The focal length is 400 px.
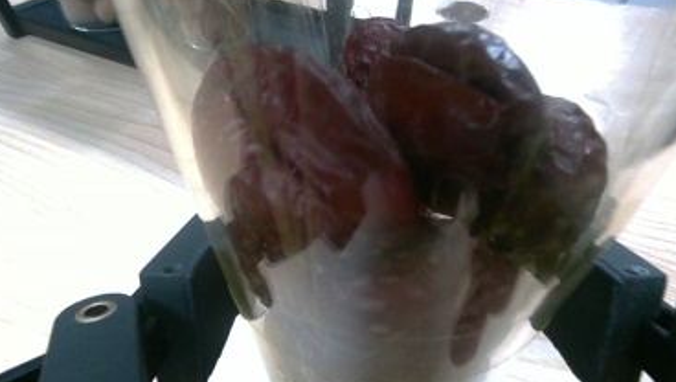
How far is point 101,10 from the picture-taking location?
0.357 meters

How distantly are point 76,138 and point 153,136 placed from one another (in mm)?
48

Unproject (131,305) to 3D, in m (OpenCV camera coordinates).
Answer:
(-0.033, 0.019, 0.065)

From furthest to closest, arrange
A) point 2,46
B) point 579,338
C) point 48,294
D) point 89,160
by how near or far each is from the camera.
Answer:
point 2,46
point 89,160
point 48,294
point 579,338

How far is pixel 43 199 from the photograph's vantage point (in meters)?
0.215

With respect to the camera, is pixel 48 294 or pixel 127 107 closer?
pixel 48 294

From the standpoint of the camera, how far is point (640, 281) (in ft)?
0.217

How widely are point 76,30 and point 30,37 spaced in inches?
1.77

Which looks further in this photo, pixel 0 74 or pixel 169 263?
pixel 0 74

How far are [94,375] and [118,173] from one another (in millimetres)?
205

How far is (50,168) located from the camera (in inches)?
9.20

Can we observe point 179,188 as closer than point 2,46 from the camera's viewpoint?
Yes

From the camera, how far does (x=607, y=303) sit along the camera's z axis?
0.226ft

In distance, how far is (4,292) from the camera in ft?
0.572

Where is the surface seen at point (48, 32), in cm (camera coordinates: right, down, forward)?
(-26.0, -14.3, 36.4)

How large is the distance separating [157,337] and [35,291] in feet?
0.483

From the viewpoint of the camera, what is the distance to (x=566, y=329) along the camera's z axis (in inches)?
3.17

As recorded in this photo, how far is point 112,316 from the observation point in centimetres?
6.2

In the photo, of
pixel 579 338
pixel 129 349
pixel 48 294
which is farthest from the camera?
pixel 48 294

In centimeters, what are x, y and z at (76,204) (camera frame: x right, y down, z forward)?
(-13.8, 0.7, 21.2)

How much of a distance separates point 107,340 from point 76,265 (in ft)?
0.508

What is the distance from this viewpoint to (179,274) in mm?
69

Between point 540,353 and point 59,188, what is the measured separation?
25.0 cm
